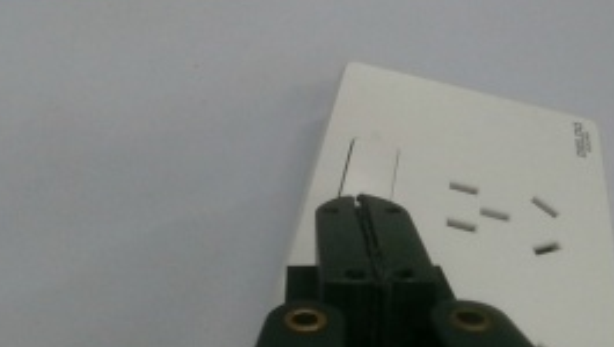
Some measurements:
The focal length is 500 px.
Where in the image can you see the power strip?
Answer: [522, 269]
